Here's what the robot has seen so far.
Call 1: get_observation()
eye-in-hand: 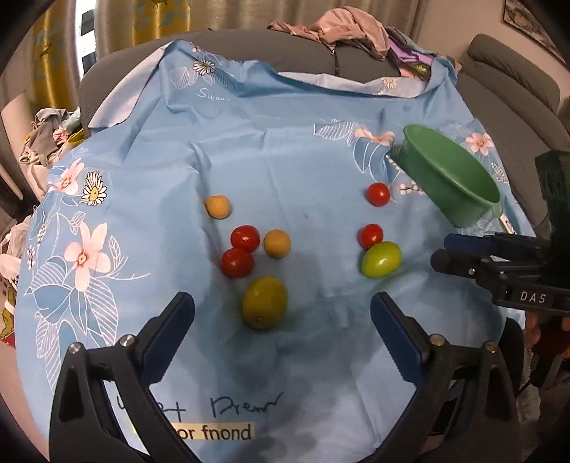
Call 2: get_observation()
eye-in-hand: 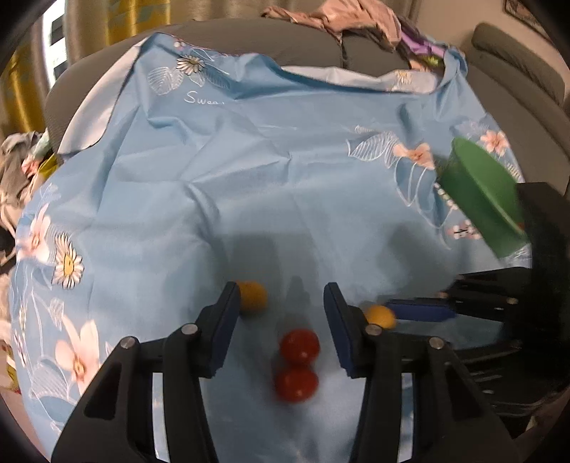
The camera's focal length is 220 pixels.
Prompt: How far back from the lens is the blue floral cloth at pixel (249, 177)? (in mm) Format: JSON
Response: {"result_mm": 216}

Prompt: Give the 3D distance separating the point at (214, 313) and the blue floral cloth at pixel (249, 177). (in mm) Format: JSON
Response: {"result_mm": 158}

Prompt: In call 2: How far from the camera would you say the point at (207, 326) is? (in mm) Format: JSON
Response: {"result_mm": 77}

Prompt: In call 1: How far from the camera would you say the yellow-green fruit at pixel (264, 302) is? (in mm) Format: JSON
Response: {"result_mm": 149}

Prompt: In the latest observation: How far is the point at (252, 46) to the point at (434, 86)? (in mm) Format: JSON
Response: {"result_mm": 556}

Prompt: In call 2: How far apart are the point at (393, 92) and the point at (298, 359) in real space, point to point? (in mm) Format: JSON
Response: {"result_mm": 674}

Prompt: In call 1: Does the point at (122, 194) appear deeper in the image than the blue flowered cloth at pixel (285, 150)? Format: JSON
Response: {"result": false}

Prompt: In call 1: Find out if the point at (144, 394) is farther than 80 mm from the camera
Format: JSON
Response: {"result": false}

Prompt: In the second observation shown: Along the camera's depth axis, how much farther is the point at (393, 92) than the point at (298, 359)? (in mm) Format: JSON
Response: {"result_mm": 351}

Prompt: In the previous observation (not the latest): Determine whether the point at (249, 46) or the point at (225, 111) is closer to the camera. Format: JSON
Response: {"result": "point at (225, 111)"}

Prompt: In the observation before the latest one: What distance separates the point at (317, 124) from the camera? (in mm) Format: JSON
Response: {"result_mm": 333}

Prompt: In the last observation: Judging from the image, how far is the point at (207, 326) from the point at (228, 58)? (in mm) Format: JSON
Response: {"result_mm": 439}

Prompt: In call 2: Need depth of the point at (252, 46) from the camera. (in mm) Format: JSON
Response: {"result_mm": 335}

